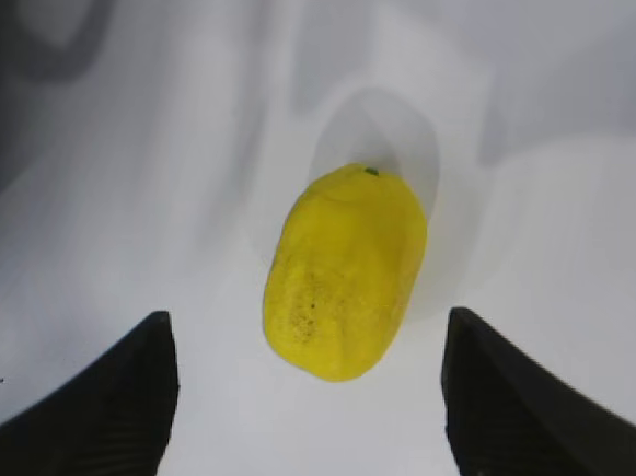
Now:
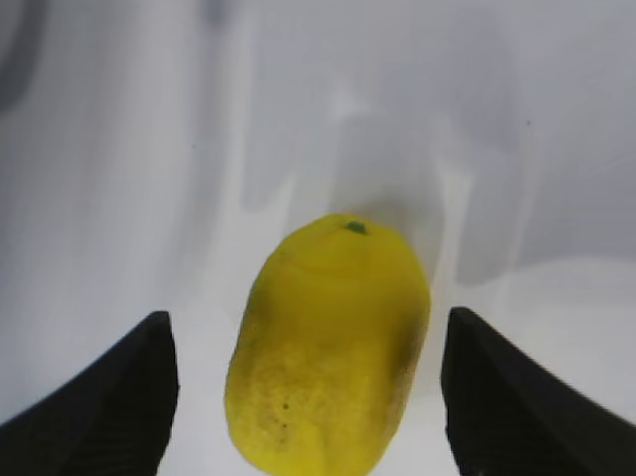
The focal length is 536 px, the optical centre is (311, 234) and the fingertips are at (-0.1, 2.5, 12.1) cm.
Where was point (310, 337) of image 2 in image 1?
[334, 251]
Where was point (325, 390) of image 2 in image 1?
[345, 291]
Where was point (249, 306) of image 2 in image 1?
[284, 232]
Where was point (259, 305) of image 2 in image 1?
[294, 229]
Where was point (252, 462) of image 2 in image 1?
[282, 355]
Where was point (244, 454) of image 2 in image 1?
[276, 349]
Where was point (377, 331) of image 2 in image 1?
[386, 247]
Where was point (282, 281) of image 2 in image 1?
[313, 209]
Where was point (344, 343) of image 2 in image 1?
[360, 255]
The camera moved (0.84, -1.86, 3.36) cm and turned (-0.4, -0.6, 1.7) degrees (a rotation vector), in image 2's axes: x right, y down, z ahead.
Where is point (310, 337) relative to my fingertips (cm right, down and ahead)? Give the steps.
Same point in image 1: (334, 251)
Lens distortion: small
Corrected for the turn = (334, 251) rotated by (0.4, 0.6, -1.7) degrees = (340, 246)
Parallax in y = 246 - 337 = -91 px
Pixels from centre = 246 - 234 = 12 px
Depth = (focal length * move down - pixels from centre * move ahead) / parallax = (536 * (-1.86) - 12 * 3.36) / (-91) = (-996.96 - 40.32) / (-91) = -1037.28 / (-91) = 11.4 cm
Right of the camera = (x - centre x) * depth / focal length = (310 - 311) * 11.4 / 536 = 0.0 cm
Down from the camera = (y - centre y) * depth / focal length = (337 - 234) * 11.4 / 536 = 2.2 cm
From the fingertips = (right, down, depth) - fingertips = (0.0, 2.2, 11.4) - (-0.1, 2.5, 12.1) = (0.1, -0.3, -0.7) cm
Is that point where the fingertips would close? yes
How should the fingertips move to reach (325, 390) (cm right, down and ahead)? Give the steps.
Same point in image 1: (345, 291)
Lens distortion: small
Corrected for the turn = (345, 291) rotated by (0.4, 0.6, -1.7) degrees = (352, 286)
Parallax in y = 286 - 390 = -104 px
Pixels from centre = 286 - 234 = 52 px
Depth = (focal length * move down - pixels from centre * move ahead) / parallax = (536 * (-1.86) - 52 * 3.36) / (-104) = (-996.96 - 174.72) / (-104) = -1171.68 / (-104) = 11.3 cm
Right of the camera = (x - centre x) * depth / focal length = (325 - 311) * 11.3 / 536 = 0.3 cm
Down from the camera = (y - centre y) * depth / focal length = (390 - 234) * 11.3 / 536 = 3.3 cm
From the fingertips = (right, down, depth) - fingertips = (0.3, 3.3, 11.3) - (-0.1, 2.5, 12.1) = (0.4, 0.8, -0.8) cm
Is that point where the fingertips would close? yes
